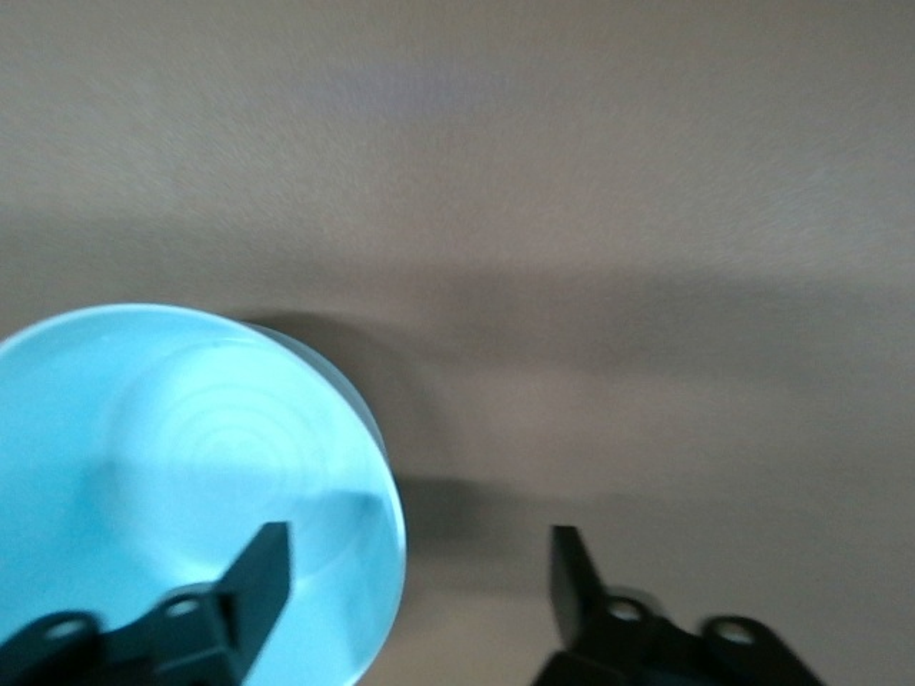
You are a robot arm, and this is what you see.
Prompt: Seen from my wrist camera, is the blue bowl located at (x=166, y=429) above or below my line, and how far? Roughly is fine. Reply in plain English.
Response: Around 3 centimeters up, I think.

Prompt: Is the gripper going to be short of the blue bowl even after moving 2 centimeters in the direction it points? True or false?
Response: false

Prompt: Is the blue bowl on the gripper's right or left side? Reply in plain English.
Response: Confirmed: left.

